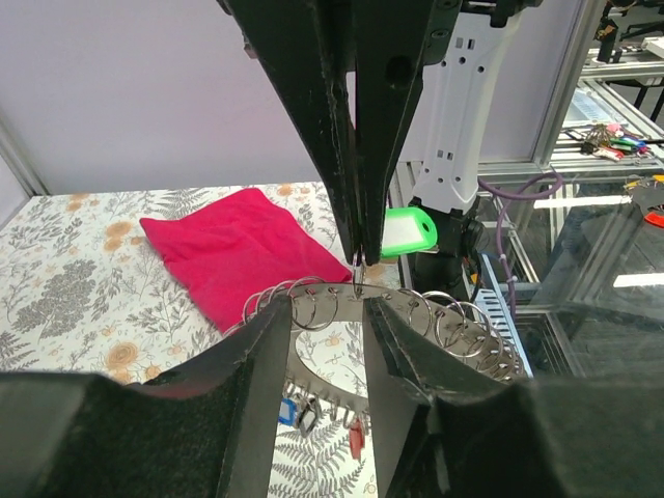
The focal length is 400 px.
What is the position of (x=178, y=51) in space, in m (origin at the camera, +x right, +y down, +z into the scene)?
(-0.260, -0.339, 0.667)

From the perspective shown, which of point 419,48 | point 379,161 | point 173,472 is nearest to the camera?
point 173,472

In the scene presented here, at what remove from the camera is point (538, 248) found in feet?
2.004

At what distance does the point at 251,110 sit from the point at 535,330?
0.589 meters

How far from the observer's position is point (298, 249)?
60.9cm

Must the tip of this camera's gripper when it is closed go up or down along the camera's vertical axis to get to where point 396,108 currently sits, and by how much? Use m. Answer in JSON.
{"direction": "up", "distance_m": 0.059}

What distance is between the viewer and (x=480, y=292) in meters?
0.557

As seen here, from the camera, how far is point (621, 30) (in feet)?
3.419

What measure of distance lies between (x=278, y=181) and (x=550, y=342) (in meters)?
0.573

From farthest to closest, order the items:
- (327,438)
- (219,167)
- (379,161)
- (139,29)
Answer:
(219,167) > (139,29) > (327,438) > (379,161)

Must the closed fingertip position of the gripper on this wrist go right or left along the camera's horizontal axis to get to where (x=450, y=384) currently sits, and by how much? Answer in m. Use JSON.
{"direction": "right", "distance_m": 0.024}

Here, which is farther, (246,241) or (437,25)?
(246,241)

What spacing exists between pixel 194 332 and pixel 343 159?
46.8 cm

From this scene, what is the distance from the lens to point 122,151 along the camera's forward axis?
31.19 inches

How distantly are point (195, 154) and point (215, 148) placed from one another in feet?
0.142

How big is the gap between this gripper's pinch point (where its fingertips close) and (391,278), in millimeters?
447

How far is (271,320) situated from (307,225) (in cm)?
57.3

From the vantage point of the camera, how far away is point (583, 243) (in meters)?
0.614

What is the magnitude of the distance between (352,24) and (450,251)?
0.419 m

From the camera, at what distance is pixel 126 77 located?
695 millimetres

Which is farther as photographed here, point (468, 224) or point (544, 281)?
point (544, 281)

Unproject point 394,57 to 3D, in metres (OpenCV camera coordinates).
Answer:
(0.015, -0.049, 0.100)

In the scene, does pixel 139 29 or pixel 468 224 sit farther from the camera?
pixel 139 29

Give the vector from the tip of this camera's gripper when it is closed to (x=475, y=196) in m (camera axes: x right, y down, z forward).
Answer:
(0.165, -0.084, 0.309)

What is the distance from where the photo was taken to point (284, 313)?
13.1cm

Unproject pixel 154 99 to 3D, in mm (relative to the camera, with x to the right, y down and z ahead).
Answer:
(-325, -280, 721)

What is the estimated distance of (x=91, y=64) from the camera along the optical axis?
26.79 inches
